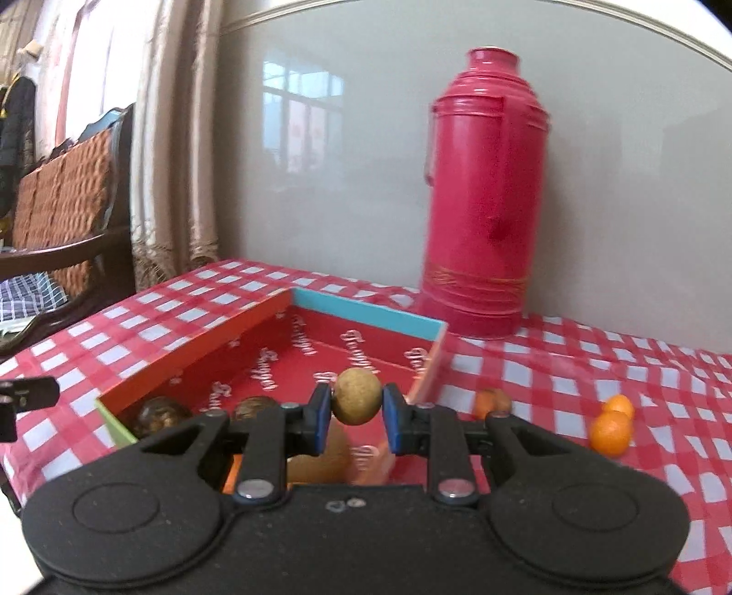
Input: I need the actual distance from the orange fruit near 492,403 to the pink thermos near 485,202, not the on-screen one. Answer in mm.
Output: 209 mm
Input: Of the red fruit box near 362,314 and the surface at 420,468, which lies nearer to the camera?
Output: the surface at 420,468
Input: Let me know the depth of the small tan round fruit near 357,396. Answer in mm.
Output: 126 mm
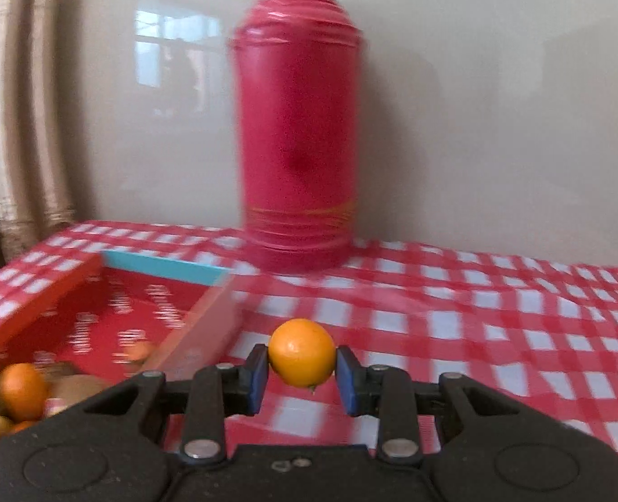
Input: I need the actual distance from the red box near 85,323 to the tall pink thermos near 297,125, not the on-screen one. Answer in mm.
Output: 292 mm
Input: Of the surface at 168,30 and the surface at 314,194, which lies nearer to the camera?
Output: the surface at 314,194
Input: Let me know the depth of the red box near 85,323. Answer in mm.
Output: 283 mm
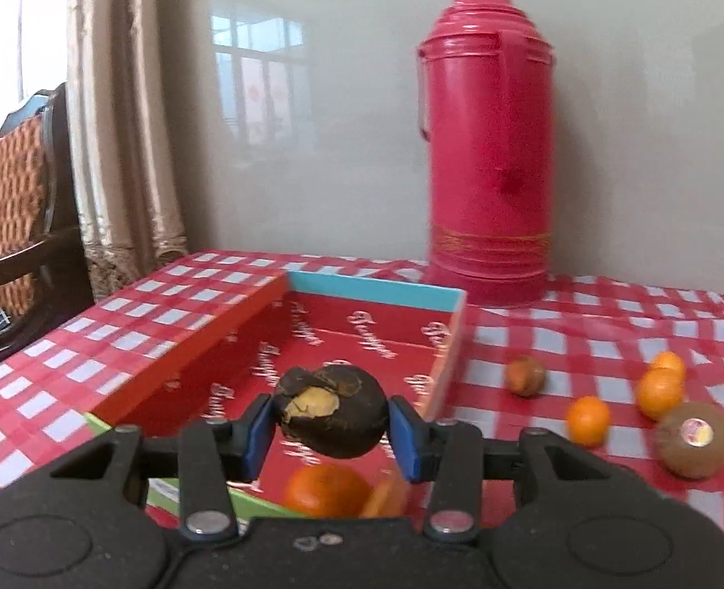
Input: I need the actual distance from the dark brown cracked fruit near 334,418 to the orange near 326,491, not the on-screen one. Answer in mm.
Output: 74 mm
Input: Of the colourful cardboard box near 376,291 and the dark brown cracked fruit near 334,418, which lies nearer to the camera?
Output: the dark brown cracked fruit
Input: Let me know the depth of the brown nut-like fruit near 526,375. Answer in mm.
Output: 272 mm
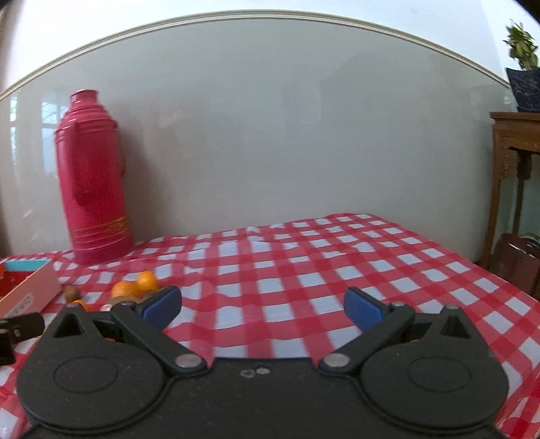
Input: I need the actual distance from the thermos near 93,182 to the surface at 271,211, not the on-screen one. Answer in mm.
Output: 395 mm
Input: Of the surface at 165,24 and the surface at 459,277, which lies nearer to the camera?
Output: the surface at 459,277
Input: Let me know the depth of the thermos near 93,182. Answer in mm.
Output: 384 mm
